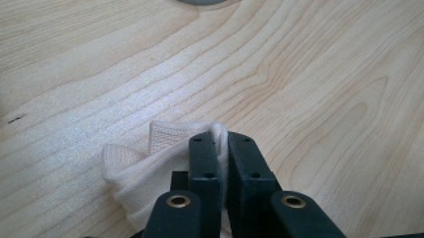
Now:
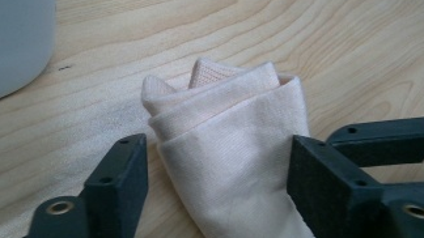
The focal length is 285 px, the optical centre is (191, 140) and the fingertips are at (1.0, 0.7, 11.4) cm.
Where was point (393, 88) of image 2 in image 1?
[368, 86]
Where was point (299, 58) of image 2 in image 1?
[268, 69]
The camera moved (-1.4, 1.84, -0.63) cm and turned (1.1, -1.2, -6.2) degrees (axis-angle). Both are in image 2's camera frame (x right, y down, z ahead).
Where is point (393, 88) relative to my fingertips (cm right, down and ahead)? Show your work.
In image 1: (368, 86)
Lens distortion: small
Without the rotation = (368, 86) rotated by (-1.1, 1.2, 6.2) degrees = (380, 111)
Parallax in y = 111 − 88 = 23 px
Pixels from centre = 111 − 140 = -29 px
Depth = (focal length × move down − pixels from centre × move ahead) ÷ parallax = (285 × 1.84 − (-29) × (-0.63)) ÷ 23 = (524.4 − 18.27) ÷ 23 = 506.13 ÷ 23 = 22.0 cm
Right of the camera ≈ 15.8 cm
Down from the camera ≈ -4.1 cm
Offset = (right, down, depth) − fingertips = (15.8, -4.1, 22.0) − (1.0, 0.7, 11.4) = (14.8, -4.8, 10.6) cm
Between the fingers? no
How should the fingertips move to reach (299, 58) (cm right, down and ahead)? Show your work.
In image 1: (268, 69)
Lens distortion: small
Without the rotation = (268, 69) rotated by (-1.1, 1.2, 6.2) degrees = (281, 83)
Parallax in y = 83 − 58 = 25 px
Pixels from centre = 83 − 140 = -57 px
Depth = (focal length × move down − pixels from centre × move ahead) ÷ parallax = (285 × 1.84 − (-57) × (-0.63)) ÷ 25 = (524.4 − 35.91) ÷ 25 = 488.49 ÷ 25 = 19.5 cm
Right of the camera = (x − centre x) × depth ÷ focal length = (299 − 191) × 19.5 ÷ 285 = 7.4 cm
Down from the camera = (y − centre y) × depth ÷ focal length = (58 − 140) × 19.5 ÷ 285 = -5.6 cm
Offset = (right, down, depth) − fingertips = (7.4, -5.6, 19.5) − (1.0, 0.7, 11.4) = (6.4, -6.3, 8.1) cm
Between the fingers? no
